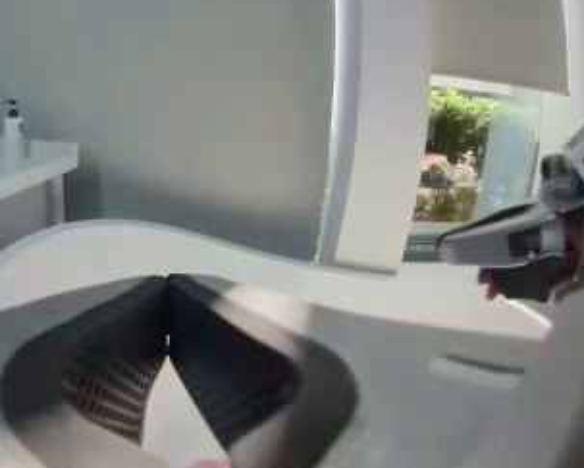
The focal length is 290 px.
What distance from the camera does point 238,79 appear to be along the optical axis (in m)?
0.796

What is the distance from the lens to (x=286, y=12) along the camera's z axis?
73.2cm

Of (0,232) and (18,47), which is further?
(18,47)

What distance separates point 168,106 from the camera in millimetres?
799

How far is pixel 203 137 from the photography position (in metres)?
0.855

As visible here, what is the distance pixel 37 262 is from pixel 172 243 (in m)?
0.367

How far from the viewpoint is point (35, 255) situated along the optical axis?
1.441 feet

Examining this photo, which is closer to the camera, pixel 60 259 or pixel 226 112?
pixel 60 259

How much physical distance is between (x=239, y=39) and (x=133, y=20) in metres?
0.372

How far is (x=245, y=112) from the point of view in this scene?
0.842m

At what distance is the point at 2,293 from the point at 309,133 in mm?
878

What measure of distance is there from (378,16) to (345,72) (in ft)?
0.589

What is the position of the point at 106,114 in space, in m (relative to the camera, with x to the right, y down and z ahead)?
(-0.606, -0.382, 0.775)

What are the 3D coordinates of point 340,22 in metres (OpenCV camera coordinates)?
(0.196, -0.610, 0.765)

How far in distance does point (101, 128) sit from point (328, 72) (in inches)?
31.04

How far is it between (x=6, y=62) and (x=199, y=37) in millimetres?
844

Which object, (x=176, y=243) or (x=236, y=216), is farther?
(x=236, y=216)

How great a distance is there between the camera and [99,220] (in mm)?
648

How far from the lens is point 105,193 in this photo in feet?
2.926

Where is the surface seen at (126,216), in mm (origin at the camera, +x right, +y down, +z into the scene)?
(-577, -34, 934)

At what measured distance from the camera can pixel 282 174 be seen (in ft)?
3.077
